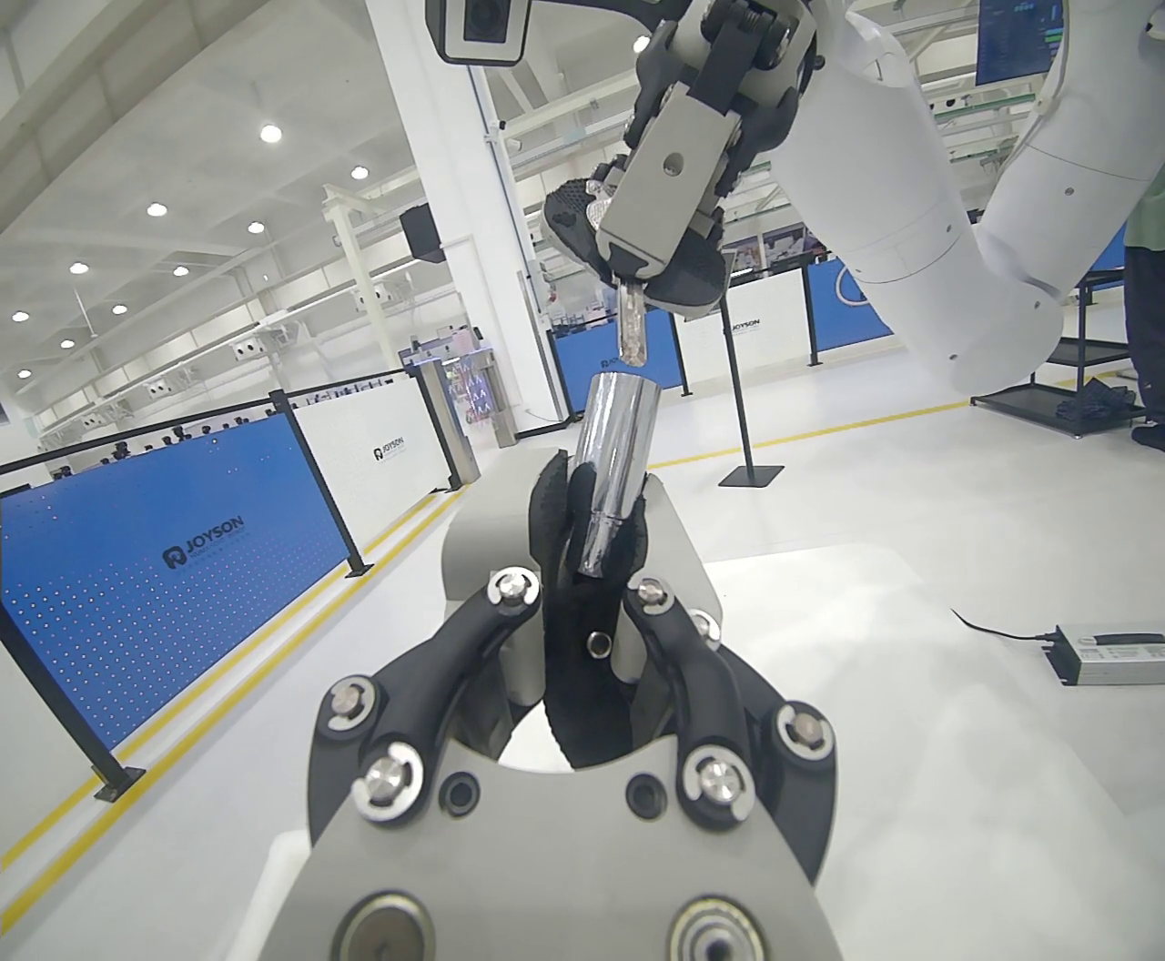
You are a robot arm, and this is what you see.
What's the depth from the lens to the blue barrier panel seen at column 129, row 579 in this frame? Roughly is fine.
Estimated at 64 in.
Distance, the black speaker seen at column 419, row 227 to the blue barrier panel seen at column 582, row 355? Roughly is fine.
My estimate is 89 in.
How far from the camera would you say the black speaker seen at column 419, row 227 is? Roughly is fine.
181 in, roughly.
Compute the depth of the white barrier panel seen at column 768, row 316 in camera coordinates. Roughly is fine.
About 186 in.
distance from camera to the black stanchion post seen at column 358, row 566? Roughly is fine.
Looks like 109 in.
